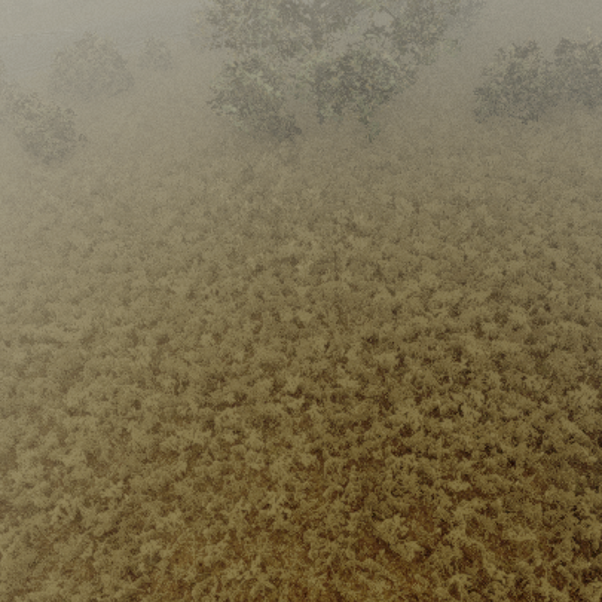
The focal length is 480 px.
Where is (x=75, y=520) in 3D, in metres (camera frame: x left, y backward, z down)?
(5.09, -10.87, 4.97)

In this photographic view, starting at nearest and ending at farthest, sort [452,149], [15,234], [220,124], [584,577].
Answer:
[584,577], [15,234], [452,149], [220,124]

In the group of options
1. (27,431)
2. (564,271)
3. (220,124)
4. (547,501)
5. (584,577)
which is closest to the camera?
(584,577)

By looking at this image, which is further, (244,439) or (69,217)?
(69,217)

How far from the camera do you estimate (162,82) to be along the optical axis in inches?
1189

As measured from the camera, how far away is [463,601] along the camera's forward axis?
9260 millimetres

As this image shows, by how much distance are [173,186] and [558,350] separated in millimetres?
15848

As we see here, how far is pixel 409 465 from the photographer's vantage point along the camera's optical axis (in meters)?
11.1

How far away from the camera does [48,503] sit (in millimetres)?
11003

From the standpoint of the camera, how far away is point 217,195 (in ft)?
64.0

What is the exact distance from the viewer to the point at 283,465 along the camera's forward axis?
11.1m

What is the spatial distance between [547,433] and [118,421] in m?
10.7

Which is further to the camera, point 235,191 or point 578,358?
point 235,191

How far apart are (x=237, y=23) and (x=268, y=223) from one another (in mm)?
9089

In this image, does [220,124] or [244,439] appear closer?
[244,439]

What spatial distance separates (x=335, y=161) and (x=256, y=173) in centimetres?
367

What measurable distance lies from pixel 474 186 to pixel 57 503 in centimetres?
1772

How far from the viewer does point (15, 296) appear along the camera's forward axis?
1599cm

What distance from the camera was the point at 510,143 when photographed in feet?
72.1

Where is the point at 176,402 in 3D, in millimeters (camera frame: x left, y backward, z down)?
(3338, -12861, 2715)

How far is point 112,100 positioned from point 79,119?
300cm

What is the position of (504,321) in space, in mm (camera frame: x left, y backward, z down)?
(-6316, -14537, 646)

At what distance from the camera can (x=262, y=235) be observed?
58.9ft
